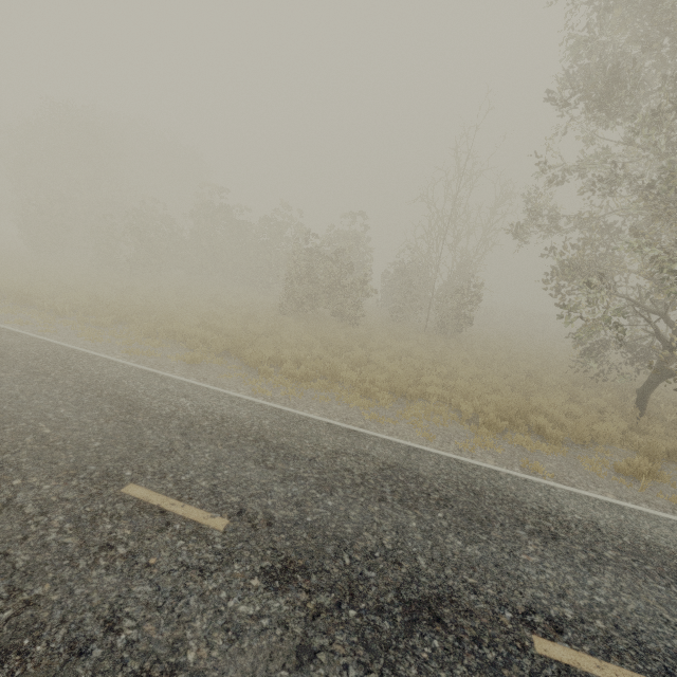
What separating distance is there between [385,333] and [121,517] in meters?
14.9

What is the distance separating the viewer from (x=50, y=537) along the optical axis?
11.8 ft

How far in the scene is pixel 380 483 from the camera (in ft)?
18.0

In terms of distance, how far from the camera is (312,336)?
14719 mm

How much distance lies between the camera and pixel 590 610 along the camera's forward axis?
3.83 m

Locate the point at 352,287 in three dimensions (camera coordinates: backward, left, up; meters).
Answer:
(-18.23, -0.77, 2.76)

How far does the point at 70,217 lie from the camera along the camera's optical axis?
2577 centimetres

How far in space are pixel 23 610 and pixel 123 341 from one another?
29.1ft

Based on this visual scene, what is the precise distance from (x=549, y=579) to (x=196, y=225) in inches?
1122

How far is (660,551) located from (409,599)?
434 centimetres

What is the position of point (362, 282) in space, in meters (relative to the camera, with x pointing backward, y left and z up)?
(-18.23, -1.28, 2.99)

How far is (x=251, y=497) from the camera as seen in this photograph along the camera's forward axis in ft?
15.3

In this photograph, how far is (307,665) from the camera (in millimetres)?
2867

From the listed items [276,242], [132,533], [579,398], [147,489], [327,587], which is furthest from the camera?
[276,242]

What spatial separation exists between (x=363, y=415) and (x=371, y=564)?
458cm

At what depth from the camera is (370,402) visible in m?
9.37

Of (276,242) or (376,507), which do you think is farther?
(276,242)

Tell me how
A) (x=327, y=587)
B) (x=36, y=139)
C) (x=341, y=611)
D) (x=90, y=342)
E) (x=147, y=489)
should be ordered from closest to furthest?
(x=341, y=611) → (x=327, y=587) → (x=147, y=489) → (x=90, y=342) → (x=36, y=139)

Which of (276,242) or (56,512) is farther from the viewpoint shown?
(276,242)

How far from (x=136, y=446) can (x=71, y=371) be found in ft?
12.3

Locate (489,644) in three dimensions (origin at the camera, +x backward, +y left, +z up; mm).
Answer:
(-3275, -1459, -2963)

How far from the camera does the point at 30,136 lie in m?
26.8

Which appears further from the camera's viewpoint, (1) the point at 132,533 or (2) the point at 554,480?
(2) the point at 554,480
